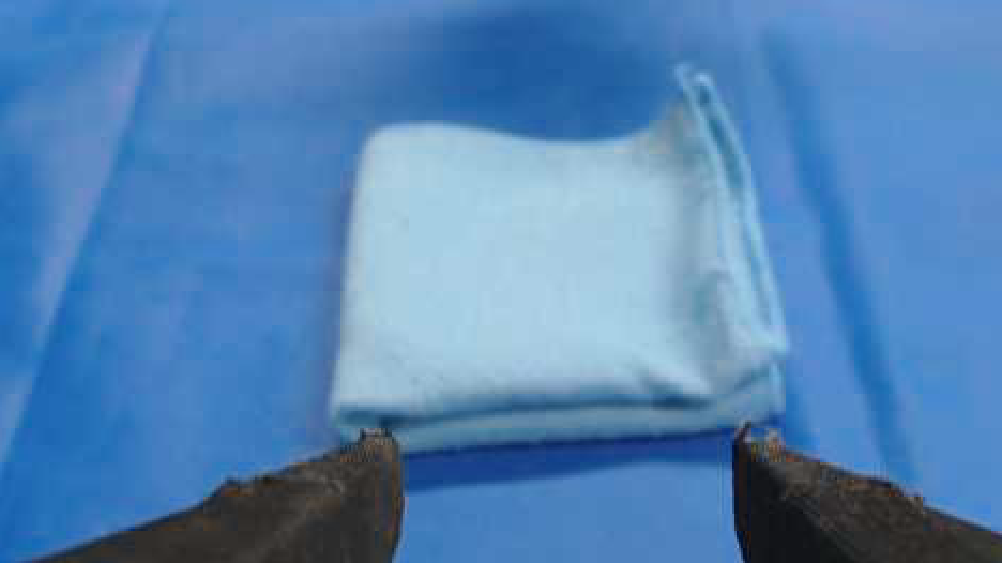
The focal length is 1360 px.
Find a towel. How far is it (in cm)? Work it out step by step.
Position in the image: (544, 290)
Edges: (344, 319), (761, 235)
Size in pixels = sqrt((761 - 344)^2 + (319 - 235)^2) = 425 px
Real size: about 14.5 cm
Distance from the camera = focal length * real size / size in pixels = 1360 * 14.5 / 425 = 46.4 cm
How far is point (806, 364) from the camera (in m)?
0.433
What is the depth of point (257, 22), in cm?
62.2
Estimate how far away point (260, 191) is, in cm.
52.6
